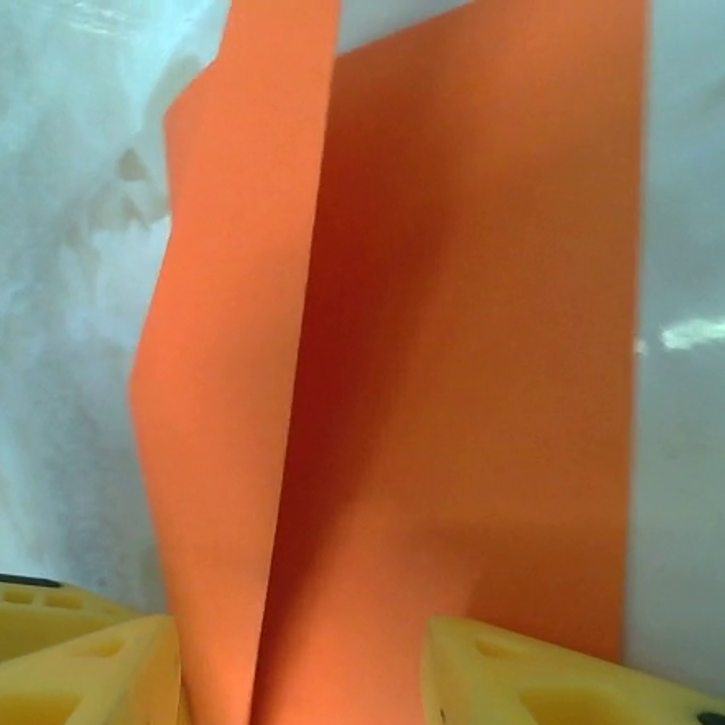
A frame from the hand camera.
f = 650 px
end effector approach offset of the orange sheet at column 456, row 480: 1.2 centimetres.
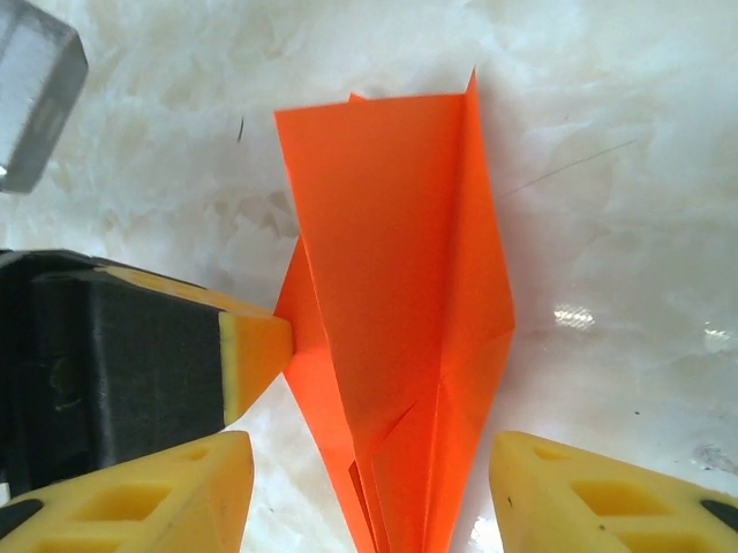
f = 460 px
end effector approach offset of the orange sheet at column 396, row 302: 5.4 centimetres.
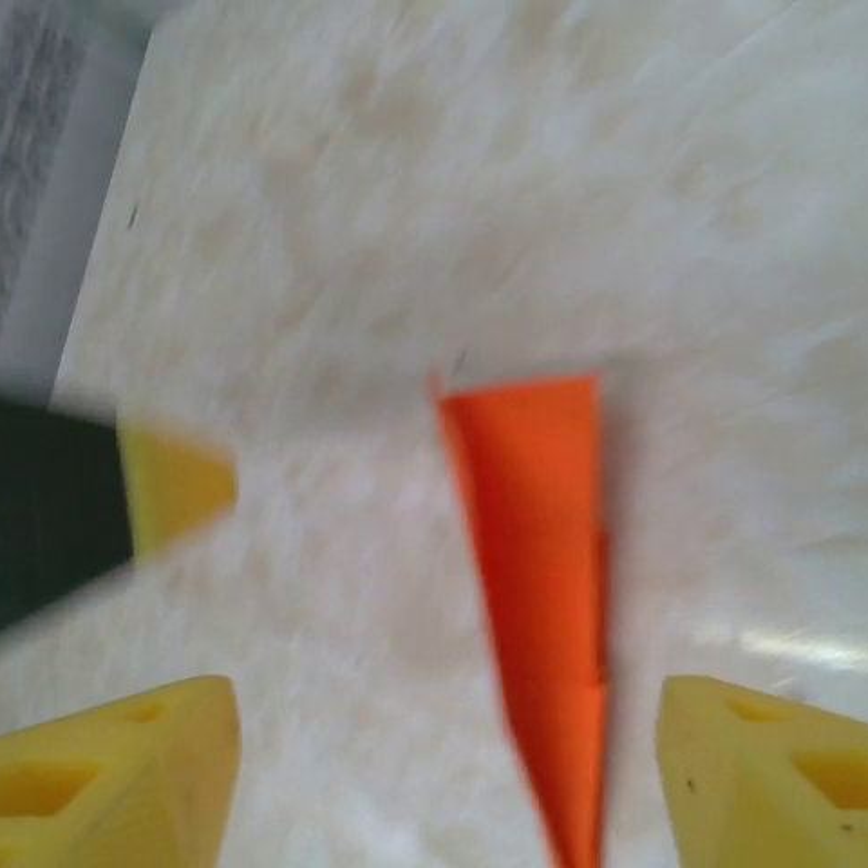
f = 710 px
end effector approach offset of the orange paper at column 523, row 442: 17.0 centimetres.
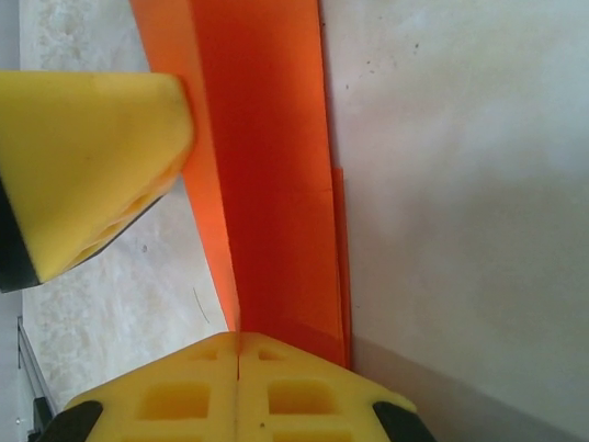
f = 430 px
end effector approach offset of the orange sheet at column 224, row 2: 4.1 centimetres.
